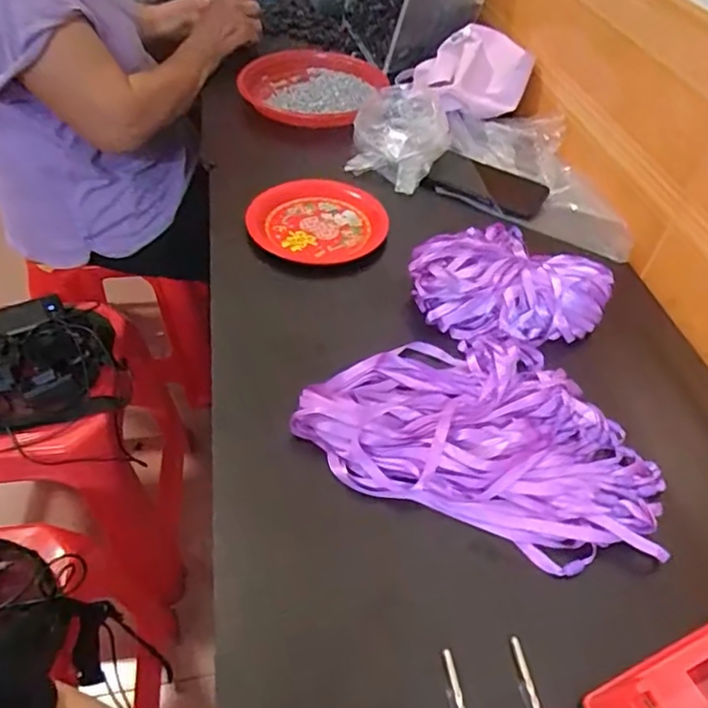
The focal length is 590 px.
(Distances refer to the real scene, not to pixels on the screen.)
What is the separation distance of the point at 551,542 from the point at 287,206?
50.7 centimetres

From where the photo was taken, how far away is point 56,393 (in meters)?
0.875

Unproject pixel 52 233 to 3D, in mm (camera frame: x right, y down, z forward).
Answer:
(-524, -209, 1028)

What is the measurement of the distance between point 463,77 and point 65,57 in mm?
563

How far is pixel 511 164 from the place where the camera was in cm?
85.3

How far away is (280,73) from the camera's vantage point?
1.027 meters

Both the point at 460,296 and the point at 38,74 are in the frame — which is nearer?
the point at 460,296

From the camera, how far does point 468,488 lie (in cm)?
47.6

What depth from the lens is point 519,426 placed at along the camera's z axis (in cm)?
51.0

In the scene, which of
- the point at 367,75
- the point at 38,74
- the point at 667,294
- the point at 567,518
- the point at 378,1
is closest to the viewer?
the point at 567,518

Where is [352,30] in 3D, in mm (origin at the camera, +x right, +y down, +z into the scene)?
(-2, -626, 1143)

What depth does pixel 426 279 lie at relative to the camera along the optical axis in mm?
621

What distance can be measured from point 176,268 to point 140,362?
1.162ft

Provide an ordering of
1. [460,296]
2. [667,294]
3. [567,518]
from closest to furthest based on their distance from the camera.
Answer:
[567,518] → [460,296] → [667,294]

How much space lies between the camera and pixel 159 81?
0.938m

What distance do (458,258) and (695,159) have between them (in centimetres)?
28.4

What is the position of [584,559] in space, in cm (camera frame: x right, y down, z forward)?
(17.5, 15.5, 44.7)

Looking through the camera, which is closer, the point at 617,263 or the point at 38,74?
the point at 617,263

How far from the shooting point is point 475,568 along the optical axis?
1.489 feet

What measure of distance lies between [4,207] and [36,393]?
36.0cm

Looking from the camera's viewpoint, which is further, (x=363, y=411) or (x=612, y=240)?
(x=612, y=240)

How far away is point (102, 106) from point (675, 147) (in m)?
0.773

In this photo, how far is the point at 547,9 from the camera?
3.147ft
